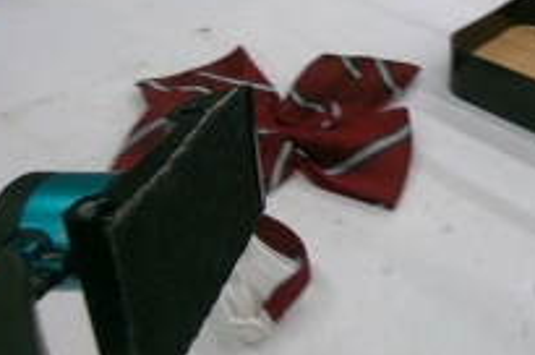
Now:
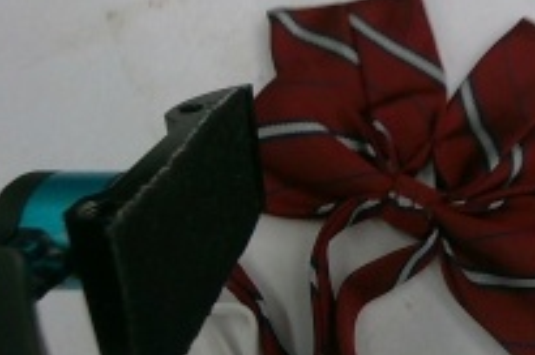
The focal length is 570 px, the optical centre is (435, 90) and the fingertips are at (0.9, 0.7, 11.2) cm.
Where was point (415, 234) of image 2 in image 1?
[277, 154]
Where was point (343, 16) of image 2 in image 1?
[194, 73]
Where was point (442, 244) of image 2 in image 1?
[296, 151]
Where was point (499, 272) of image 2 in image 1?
[340, 156]
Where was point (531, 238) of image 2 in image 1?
[353, 131]
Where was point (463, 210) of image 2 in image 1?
[303, 128]
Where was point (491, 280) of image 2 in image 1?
[338, 169]
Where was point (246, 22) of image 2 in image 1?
[120, 96]
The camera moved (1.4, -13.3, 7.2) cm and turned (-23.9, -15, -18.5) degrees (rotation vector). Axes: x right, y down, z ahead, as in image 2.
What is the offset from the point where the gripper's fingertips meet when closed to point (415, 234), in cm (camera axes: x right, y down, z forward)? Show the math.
In image 1: (277, 154)
Lens distortion: small
With the camera's turn undone = (277, 154) rotated by (23.9, 15, 18.5) degrees = (453, -116)
Parallax in y = -116 - 234 = -350 px
Pixels from centre = -116 - 90 = -206 px
Depth = (focal length * move down - pixels from centre * move ahead) / parallax = (570 * (-13.3) - (-206) * 7.2) / (-350) = (-7581 - (-1483.2)) / (-350) = -6097.8 / (-350) = 17.4 cm
Right of the camera = (x - centre x) * depth / focal length = (415 - 435) * 17.4 / 570 = -0.6 cm
Down from the camera = (y - centre y) * depth / focal length = (234 - 90) * 17.4 / 570 = 4.4 cm
From the fingertips = (right, down, depth) - fingertips = (-0.6, 4.4, 17.4) - (0.9, 0.7, 11.2) = (-1.5, 3.7, 6.2) cm
If I closed now, would that point be between the fingertips? no
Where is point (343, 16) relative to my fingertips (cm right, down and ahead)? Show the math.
In image 1: (194, 73)
Lens distortion: small
With the camera's turn undone = (194, 73) rotated by (23.9, 15, 18.5) degrees = (394, -229)
Parallax in y = -229 - 16 = -245 px
Pixels from centre = -229 - 90 = -319 px
Depth = (focal length * move down - pixels from centre * move ahead) / parallax = (570 * (-13.3) - (-319) * 7.2) / (-245) = (-7581 - (-2296.8)) / (-245) = -5284.2 / (-245) = 21.6 cm
Right of the camera = (x - centre x) * depth / focal length = (343 - 435) * 21.6 / 570 = -3.5 cm
Down from the camera = (y - centre y) * depth / focal length = (16 - 90) * 21.6 / 570 = -2.8 cm
From the fingertips = (right, down, depth) - fingertips = (-3.5, -2.8, 21.6) - (0.9, 0.7, 11.2) = (-4.4, -3.5, 10.4) cm
If I closed now, would that point be between the fingertips? no
